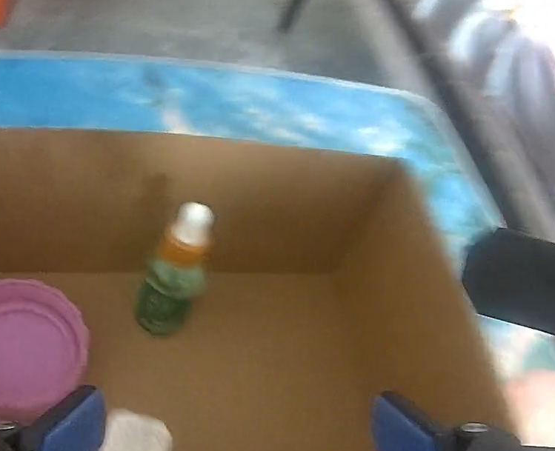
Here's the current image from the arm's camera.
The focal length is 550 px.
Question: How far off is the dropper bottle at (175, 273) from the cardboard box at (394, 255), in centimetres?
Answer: Around 12.3 cm

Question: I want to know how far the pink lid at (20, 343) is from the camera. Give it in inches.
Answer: Around 10.0 in

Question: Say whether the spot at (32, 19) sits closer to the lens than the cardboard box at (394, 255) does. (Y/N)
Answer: N

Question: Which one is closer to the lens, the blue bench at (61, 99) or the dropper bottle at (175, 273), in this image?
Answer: The dropper bottle

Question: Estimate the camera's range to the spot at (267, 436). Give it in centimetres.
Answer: Around 28.5 cm

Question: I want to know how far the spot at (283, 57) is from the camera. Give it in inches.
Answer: Around 52.4 in

